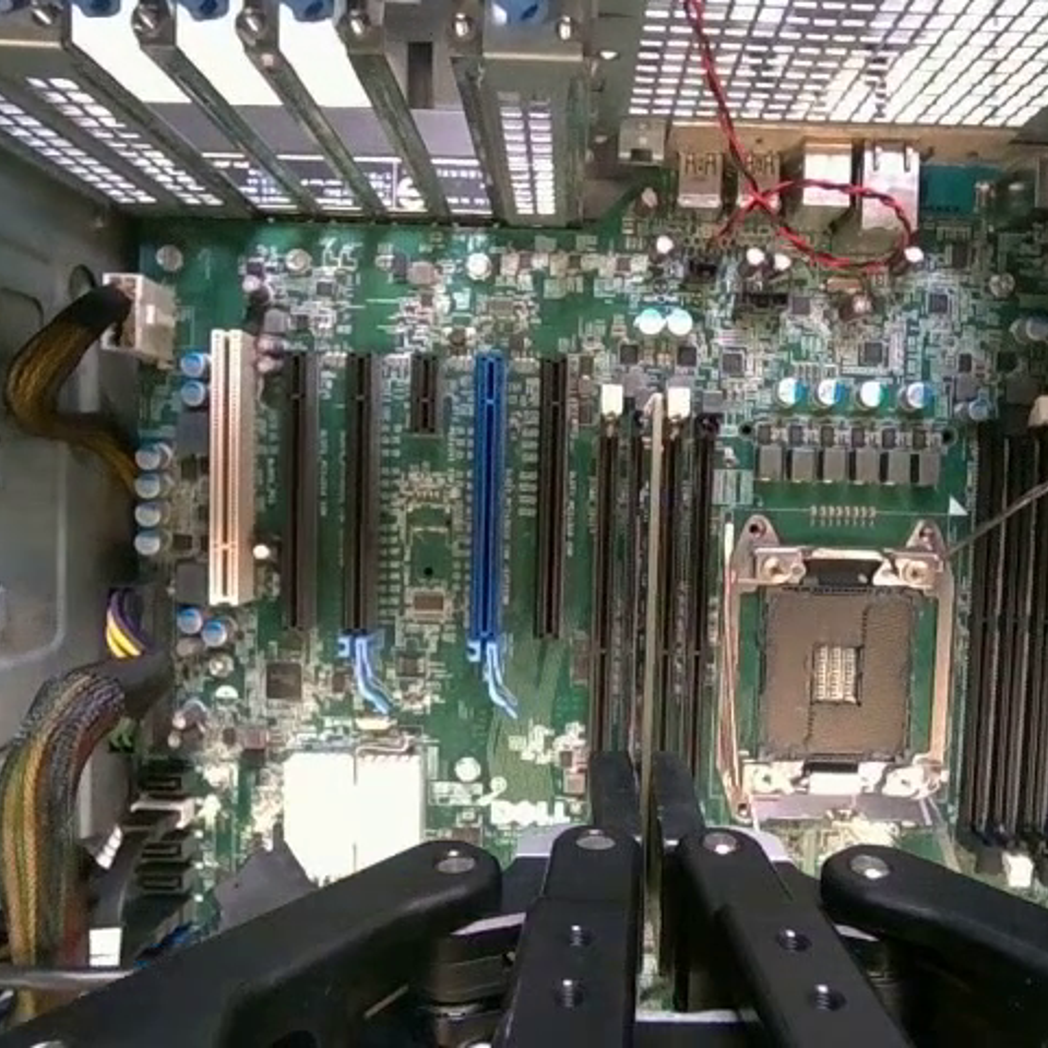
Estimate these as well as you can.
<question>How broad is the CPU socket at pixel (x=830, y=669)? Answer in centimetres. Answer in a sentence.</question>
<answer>The true width of the CPU socket at pixel (x=830, y=669) is 7.5 centimetres.</answer>
